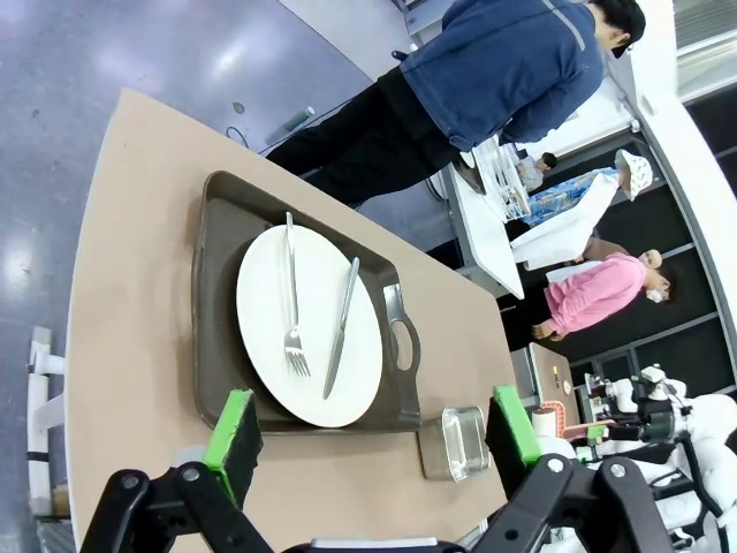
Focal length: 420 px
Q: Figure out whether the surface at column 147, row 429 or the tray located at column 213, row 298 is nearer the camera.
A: the surface at column 147, row 429
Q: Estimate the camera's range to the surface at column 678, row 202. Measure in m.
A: 3.567 m
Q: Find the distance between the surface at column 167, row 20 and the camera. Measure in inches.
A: 68.5 in
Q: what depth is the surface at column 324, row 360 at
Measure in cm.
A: 50.5 cm
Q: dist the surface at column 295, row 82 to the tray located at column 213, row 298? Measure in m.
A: 2.619 m
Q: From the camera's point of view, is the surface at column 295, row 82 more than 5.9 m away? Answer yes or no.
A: no
